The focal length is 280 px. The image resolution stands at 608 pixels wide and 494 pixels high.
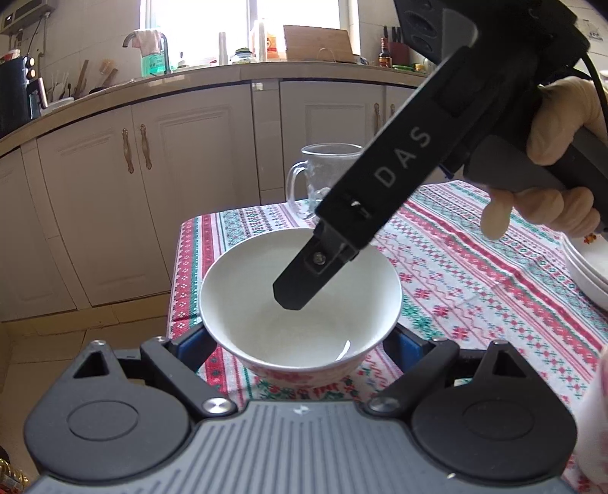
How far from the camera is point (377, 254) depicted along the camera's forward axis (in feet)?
0.574

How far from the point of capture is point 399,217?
380mm

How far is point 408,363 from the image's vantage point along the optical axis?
0.368 ft

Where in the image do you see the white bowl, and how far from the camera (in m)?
(310, 339), 0.184 m

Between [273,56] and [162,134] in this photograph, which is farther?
[273,56]

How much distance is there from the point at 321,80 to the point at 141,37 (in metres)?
0.750

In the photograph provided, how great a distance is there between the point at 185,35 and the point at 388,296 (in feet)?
4.826

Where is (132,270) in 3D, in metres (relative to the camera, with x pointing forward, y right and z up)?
(0.894, -0.604, -0.053)

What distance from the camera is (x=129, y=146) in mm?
703

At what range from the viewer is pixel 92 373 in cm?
7.0

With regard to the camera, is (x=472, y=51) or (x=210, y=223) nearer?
(x=472, y=51)

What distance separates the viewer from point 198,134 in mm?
764

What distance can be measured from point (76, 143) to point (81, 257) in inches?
15.98

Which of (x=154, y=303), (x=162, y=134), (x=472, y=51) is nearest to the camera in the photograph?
(x=472, y=51)

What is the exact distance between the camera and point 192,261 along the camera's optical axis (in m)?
0.310

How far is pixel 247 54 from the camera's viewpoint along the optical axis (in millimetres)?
1000

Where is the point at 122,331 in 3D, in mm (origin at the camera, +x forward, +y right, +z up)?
(928, -698, -297)

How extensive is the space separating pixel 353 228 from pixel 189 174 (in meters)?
0.859
